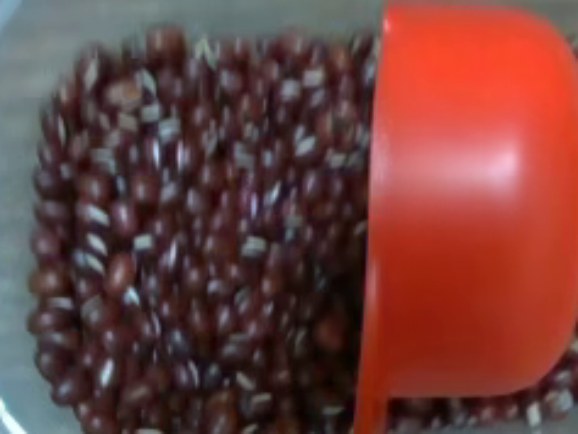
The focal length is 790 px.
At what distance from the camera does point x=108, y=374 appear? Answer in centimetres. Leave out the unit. 15.2
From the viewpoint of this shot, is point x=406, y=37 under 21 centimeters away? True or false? True.
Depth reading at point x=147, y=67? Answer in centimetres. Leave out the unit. 16.6
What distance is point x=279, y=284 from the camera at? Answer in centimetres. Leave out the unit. 15.8
